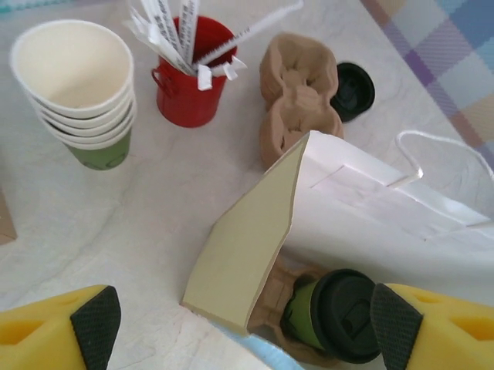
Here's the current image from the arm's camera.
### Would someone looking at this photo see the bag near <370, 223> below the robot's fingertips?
No

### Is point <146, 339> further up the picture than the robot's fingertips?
No

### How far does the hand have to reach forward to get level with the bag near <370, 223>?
0.135m

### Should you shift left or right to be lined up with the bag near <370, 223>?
Right

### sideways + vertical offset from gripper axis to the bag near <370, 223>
0.102m right, then 0.061m down

